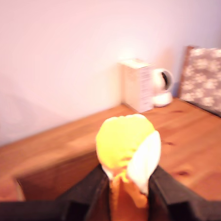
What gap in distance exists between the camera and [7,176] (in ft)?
1.614

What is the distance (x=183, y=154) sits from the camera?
50.7 cm

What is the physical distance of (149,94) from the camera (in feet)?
2.130

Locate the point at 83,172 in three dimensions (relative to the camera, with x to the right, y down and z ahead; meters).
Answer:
(-0.034, 0.079, 0.279)

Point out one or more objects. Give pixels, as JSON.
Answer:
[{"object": "footbag", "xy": [129, 152]}]

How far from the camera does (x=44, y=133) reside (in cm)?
62.2

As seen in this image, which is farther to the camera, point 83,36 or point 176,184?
point 83,36

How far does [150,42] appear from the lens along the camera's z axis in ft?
2.217

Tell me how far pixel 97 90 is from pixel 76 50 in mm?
134

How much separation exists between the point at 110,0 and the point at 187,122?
38.7 centimetres

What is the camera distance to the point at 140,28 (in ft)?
2.095

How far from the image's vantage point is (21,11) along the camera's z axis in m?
0.474

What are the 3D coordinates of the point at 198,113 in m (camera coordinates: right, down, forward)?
(0.267, 0.010, 0.652)

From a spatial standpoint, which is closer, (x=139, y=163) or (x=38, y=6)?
(x=139, y=163)

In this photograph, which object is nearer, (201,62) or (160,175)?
(160,175)

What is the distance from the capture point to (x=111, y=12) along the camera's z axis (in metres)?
0.574

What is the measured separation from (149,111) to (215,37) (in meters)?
0.411

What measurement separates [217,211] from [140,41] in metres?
0.650
